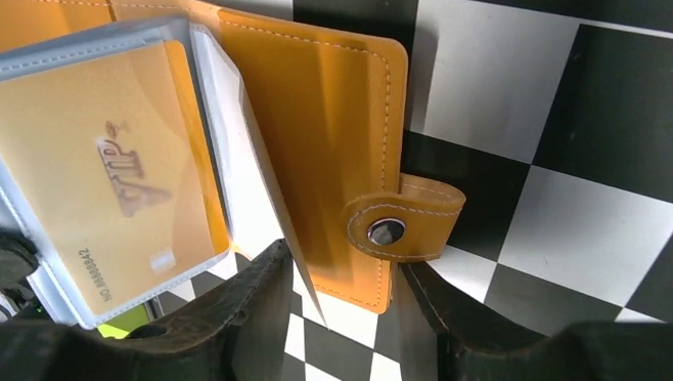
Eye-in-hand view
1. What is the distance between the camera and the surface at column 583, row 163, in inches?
4.1 inches.
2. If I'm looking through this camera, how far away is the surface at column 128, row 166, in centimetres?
13.8 centimetres.
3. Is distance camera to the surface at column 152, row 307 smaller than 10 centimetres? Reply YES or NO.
NO.
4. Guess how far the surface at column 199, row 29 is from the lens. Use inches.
5.1 inches.
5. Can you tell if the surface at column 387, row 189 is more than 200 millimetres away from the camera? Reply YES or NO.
NO.
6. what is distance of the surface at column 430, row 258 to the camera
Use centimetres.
12.0 centimetres.
